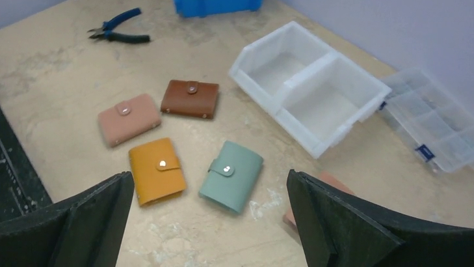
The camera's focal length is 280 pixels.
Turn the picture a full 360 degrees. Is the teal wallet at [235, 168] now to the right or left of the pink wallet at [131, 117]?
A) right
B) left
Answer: A) right
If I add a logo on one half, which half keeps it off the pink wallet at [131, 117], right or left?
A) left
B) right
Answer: B) right
